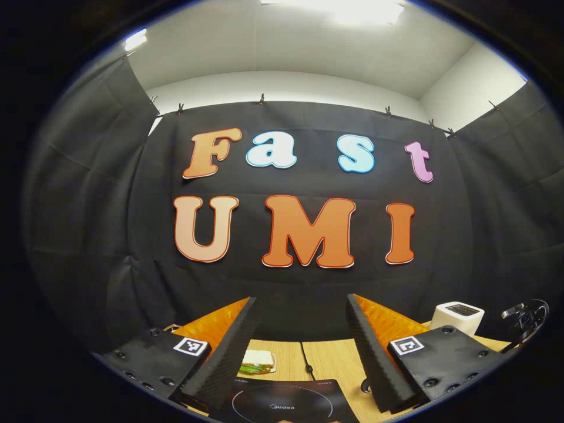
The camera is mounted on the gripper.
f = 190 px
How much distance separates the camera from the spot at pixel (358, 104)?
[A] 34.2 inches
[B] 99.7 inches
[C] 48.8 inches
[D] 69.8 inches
[D]

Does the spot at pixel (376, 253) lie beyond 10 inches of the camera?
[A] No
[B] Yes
[B]

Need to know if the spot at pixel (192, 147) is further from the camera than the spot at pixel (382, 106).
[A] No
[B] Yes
[A]

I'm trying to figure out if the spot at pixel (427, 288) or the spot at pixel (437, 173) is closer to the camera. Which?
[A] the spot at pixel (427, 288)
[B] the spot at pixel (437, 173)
[A]

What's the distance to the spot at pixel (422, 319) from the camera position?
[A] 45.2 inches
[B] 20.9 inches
[B]

